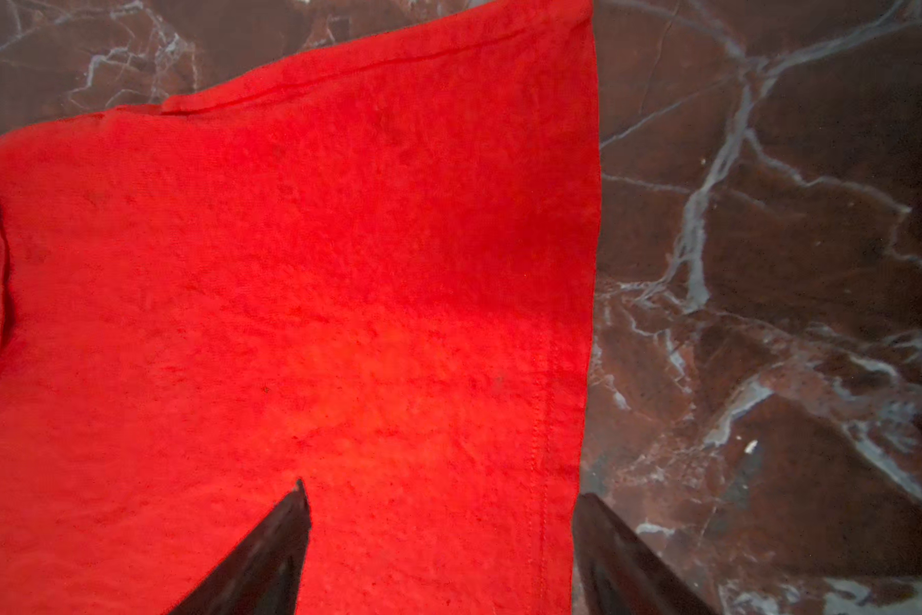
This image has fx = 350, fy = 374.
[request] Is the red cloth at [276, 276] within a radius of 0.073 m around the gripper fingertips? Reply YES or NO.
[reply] NO
